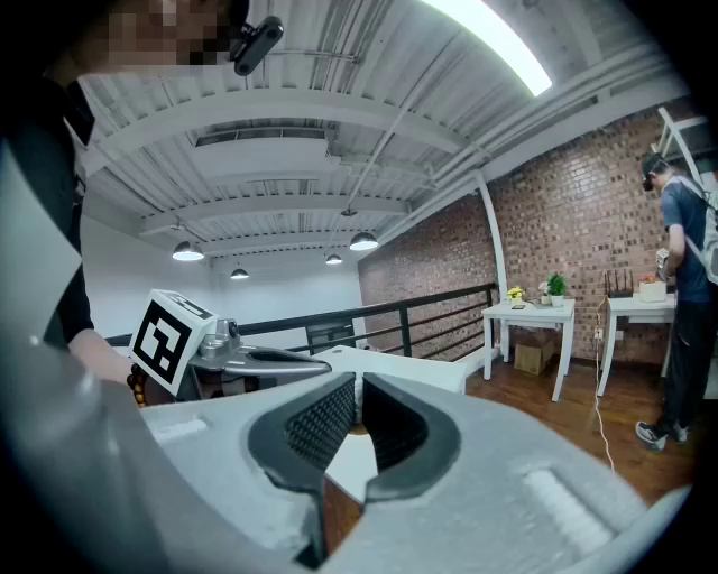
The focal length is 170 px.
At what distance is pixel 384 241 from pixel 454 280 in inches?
105.88

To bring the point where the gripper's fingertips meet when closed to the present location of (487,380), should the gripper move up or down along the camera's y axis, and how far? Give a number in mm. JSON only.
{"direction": "down", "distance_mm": 933}

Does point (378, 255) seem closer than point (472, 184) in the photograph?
No

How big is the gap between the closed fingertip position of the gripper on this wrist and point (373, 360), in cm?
78.8

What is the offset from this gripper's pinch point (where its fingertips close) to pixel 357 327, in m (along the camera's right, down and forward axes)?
(0.006, 1.458, 6.306)

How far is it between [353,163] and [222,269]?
5245mm

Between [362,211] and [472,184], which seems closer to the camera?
[472,184]

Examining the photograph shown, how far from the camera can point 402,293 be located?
437.6 cm

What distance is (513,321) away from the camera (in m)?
1.247

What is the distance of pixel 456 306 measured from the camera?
278.9 cm

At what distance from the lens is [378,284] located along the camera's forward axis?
222.63 inches

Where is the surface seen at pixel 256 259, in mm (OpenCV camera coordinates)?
(-3323, -960, 5083)

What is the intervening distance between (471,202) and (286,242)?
456.3cm

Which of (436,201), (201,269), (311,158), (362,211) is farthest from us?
(201,269)

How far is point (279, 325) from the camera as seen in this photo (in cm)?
114.9

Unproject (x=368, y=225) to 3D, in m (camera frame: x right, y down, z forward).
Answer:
(0.344, -1.933, 5.039)

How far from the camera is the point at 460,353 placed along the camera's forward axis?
269.6cm

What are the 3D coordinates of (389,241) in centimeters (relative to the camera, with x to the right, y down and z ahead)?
(93.0, -134.7, 471.7)

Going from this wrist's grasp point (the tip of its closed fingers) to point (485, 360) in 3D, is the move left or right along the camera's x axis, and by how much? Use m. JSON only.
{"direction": "right", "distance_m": 1.331}

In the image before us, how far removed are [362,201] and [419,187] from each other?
1218 mm

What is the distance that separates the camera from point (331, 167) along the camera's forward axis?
1924 mm

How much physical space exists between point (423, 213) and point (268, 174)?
2.924 m

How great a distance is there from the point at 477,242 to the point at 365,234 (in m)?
1.841

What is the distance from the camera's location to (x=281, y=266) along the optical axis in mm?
5313

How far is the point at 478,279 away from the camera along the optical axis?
230.2 centimetres

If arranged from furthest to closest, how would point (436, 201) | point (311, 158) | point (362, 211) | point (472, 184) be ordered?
point (362, 211) > point (436, 201) > point (472, 184) > point (311, 158)

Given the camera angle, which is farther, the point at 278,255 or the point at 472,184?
the point at 278,255
